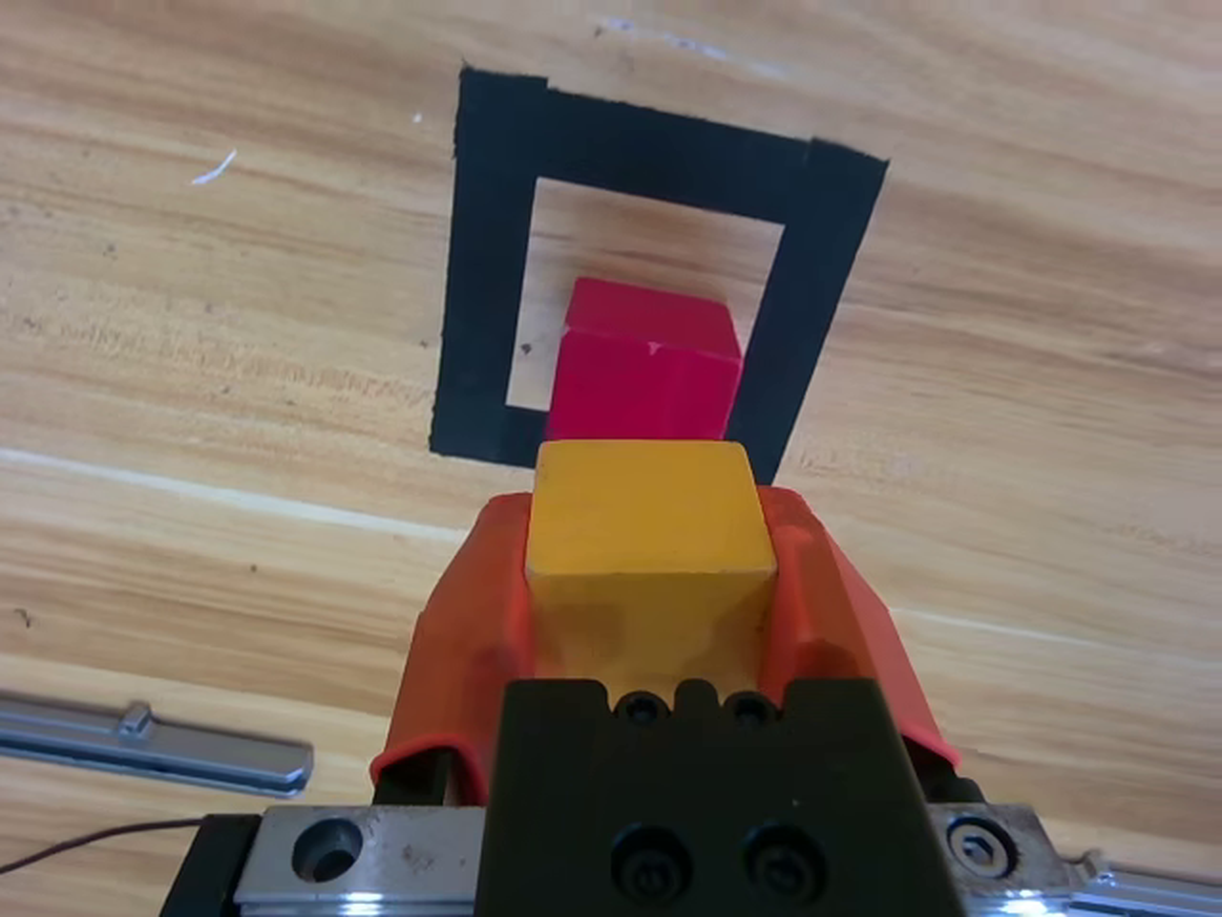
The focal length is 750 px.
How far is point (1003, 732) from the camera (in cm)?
27.6
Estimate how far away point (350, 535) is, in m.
0.239
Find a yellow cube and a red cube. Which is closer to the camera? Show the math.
Yellow cube: at (650, 512), depth ~ 12.5 cm
Red cube: at (644, 363), depth ~ 16.2 cm
Comparison: 12.5 < 16.2
Closer to the camera: yellow cube
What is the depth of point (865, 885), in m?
0.062
